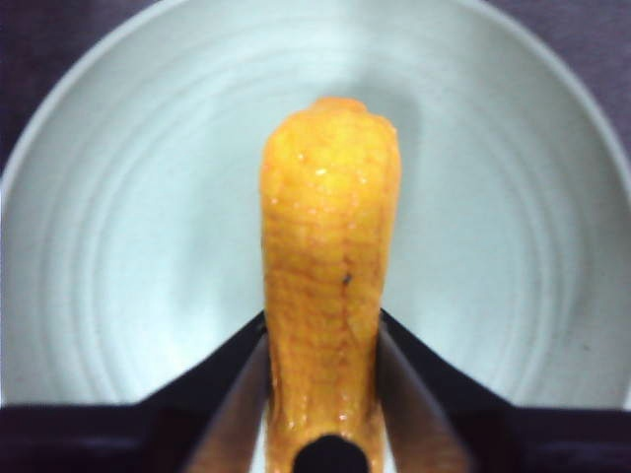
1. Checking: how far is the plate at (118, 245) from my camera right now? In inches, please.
Maybe 5.9 in.
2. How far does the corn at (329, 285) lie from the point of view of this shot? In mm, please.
Around 107 mm.
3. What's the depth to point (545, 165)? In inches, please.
The depth is 5.7 in.
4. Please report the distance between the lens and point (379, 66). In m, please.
Roughly 0.146 m from the viewpoint.
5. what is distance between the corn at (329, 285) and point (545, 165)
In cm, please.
It's about 8.8 cm.
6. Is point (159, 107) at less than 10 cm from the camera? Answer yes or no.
No
